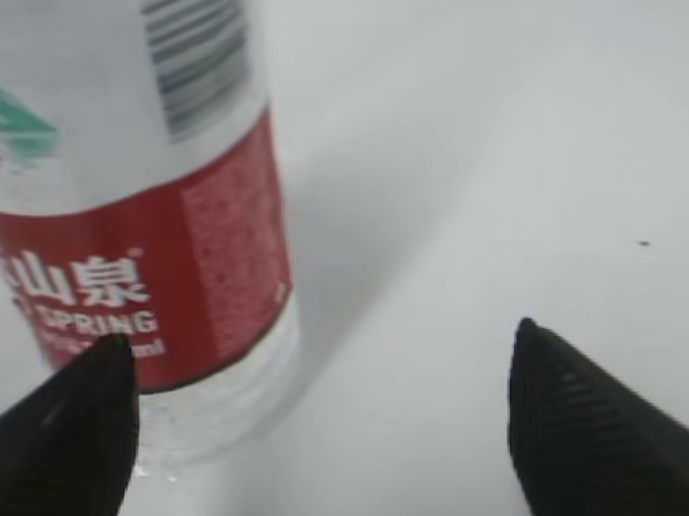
Is distance camera to point (345, 388) smaller than 40 centimeters?
yes
How far is point (86, 179) from where the picture was taken? In centimetres, please.
Point (86, 179) sits about 12.0 centimeters away.
depth check: point (639, 374) vs point (533, 4), which is farther
Point (533, 4) is further.
In this image, which is closer: point (425, 404) or point (30, 398)?
Point (30, 398) is nearer the lens.
From where this photo was taken, how far away is point (255, 275)? In centimetres, please.
Looks like 16.1 centimeters.
In the actual world, point (345, 388) is how far from point (255, 275)? In centimetres, please.
4.6 centimeters or so.
Kindly provide the distance between point (533, 4) and point (639, 374). In centimetres, please.
The distance is about 24.1 centimeters.
